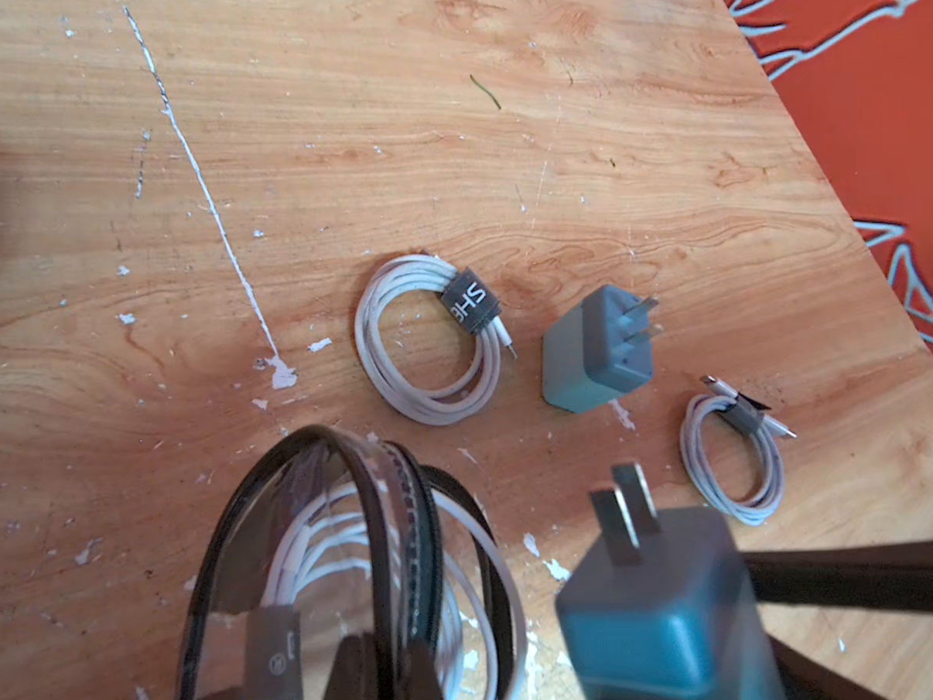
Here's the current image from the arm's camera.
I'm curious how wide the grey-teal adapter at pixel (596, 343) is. 5.0 cm
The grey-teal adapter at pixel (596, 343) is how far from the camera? 22.6 cm
